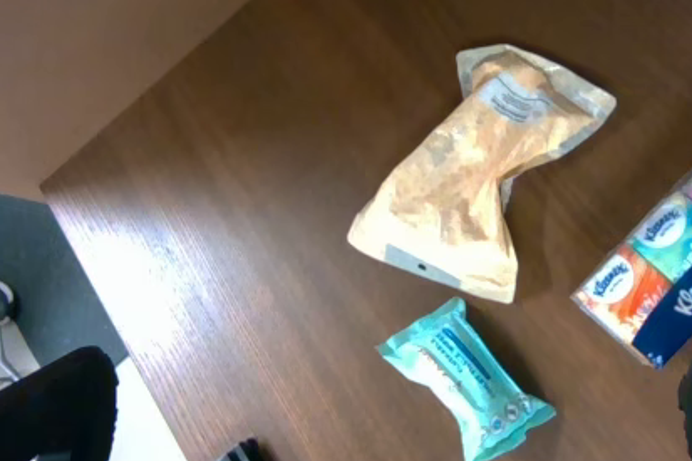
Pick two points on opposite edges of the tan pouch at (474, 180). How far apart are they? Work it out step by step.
Physical size ≈ 21.3 cm
Endpoints: (425, 275), (540, 57)
Size in pixels = sqrt((540 - 425)^2 + (275 - 57)^2) = 246 px
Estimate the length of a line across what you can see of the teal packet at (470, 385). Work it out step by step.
Physical size ≈ 11.3 cm
Endpoints: (423, 319), (514, 447)
Size in pixels = sqrt((514 - 423)^2 + (447 - 319)^2) = 157 px
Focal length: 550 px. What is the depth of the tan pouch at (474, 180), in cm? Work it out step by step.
Depth = focal length * physical size / size in pixels = 550 * 21.3 / 246 = 47.6 cm
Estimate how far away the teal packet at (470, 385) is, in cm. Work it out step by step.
Depth = focal length * physical size / size in pixels = 550 * 11.3 / 157 = 39.6 cm
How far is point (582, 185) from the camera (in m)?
0.452
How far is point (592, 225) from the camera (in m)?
0.443
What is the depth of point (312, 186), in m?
0.506
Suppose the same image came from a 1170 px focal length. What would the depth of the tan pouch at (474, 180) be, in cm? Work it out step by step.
Depth = focal length * physical size / size in pixels = 1170 * 21.3 / 246 = 101.3 cm
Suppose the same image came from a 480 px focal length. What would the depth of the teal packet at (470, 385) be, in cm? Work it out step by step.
Depth = focal length * physical size / size in pixels = 480 * 11.3 / 157 = 34.5 cm
